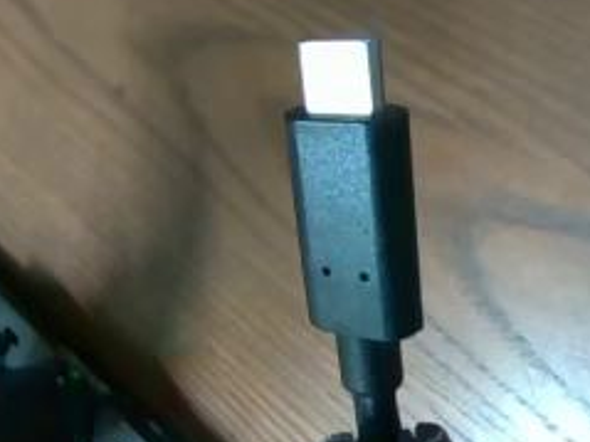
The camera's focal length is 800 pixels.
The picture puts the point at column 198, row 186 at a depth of 42.5 centimetres.
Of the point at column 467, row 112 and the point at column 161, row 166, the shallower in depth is the point at column 467, row 112.
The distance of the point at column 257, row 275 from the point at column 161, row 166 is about 9.1 centimetres.
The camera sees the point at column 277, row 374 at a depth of 38.5 centimetres.
